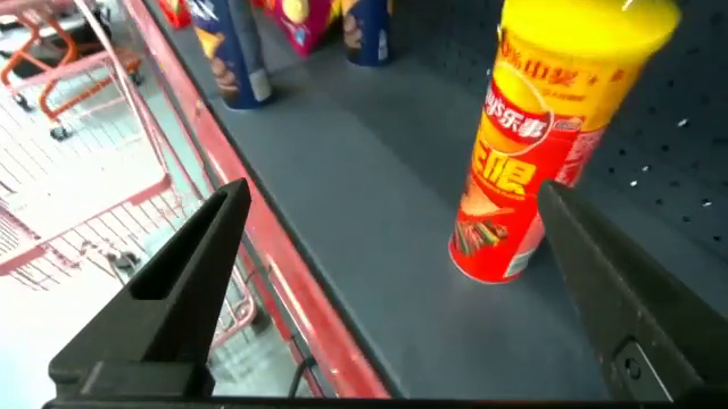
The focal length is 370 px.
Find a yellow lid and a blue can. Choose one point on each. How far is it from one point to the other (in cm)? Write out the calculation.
Yellow lid: pixel (597, 28), depth ≈ 14.4 cm
Blue can: pixel (223, 21), depth ≈ 37.1 cm
Offset in the image plane ≈ 26.1 cm
Depth offset = 37.1 − 14.4 = 22.7 cm
Distance = √(offset in the image plane² + depth offset²) = √(26.1² + 22.7²) = 34.6 cm
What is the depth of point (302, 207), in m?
0.364
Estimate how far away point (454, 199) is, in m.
0.369
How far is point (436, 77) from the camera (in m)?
0.508
